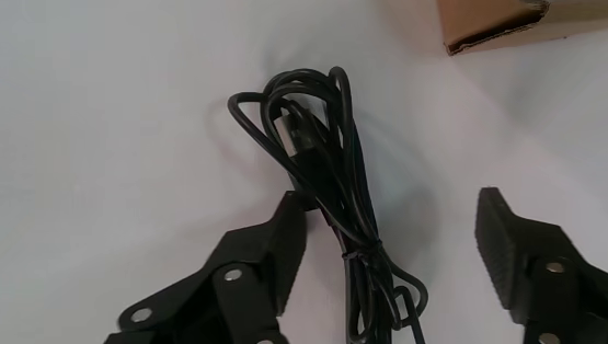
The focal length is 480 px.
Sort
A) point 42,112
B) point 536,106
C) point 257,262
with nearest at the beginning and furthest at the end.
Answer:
point 257,262 → point 42,112 → point 536,106

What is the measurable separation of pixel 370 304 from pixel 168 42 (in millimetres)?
105

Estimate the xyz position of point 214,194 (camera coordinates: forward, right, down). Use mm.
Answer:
(160, -29, 8)

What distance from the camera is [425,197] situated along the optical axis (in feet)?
0.589

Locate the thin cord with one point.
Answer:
[337,163]

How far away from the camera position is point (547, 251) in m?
0.113

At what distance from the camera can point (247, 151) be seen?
162 mm

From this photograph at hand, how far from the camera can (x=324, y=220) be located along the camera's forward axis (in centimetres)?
16.9

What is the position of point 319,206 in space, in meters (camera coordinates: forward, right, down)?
(0.157, 0.005, 0.011)

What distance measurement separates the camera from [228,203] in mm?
161

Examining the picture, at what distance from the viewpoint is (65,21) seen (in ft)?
0.488

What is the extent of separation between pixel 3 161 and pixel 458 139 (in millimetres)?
150

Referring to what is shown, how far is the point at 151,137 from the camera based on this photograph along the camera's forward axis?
0.508 feet

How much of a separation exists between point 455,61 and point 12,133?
14.8 centimetres

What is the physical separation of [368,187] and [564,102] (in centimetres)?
9.8

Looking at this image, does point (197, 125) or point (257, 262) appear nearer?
point (257, 262)

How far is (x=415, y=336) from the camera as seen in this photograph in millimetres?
174
